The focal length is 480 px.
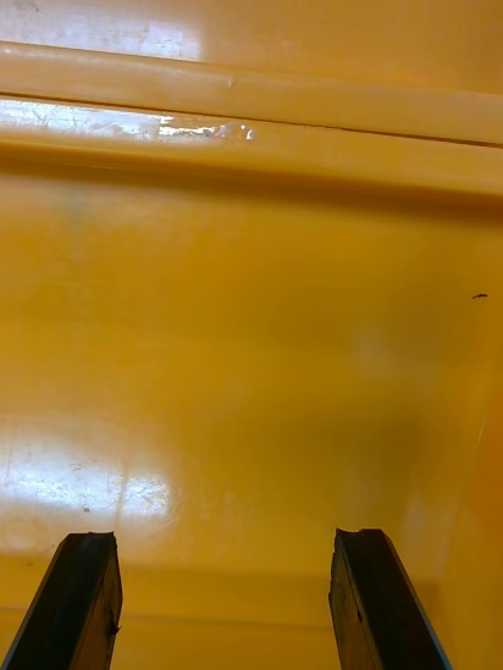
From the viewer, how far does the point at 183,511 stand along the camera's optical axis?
278 mm

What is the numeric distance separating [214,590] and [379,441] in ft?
0.451

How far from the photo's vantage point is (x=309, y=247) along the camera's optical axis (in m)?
0.233

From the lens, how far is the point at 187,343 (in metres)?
0.245

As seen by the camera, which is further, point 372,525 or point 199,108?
point 372,525

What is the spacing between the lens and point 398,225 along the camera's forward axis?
232 millimetres

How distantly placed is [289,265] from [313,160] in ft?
0.258

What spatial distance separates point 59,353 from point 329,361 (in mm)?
139

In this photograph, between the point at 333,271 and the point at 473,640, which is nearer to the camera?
the point at 333,271

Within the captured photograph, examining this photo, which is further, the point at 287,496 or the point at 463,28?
the point at 287,496

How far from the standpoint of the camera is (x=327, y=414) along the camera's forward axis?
263mm

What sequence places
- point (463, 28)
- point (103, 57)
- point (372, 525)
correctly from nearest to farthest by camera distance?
1. point (103, 57)
2. point (463, 28)
3. point (372, 525)

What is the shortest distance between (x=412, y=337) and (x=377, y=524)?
0.384 feet

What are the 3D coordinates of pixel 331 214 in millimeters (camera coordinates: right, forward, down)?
(38, 229, -58)

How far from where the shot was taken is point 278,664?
292 mm

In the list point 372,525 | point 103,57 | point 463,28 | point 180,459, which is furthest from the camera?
point 372,525

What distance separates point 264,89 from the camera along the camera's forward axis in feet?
0.502

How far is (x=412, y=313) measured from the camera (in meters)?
0.247

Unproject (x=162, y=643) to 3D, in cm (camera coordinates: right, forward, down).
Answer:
(-5.4, 29.1, 18.7)

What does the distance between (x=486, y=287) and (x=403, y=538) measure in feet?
0.512

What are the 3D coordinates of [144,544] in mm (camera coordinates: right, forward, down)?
(-63, 283, 124)

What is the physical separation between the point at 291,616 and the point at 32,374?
0.218 m

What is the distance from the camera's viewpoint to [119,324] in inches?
9.42
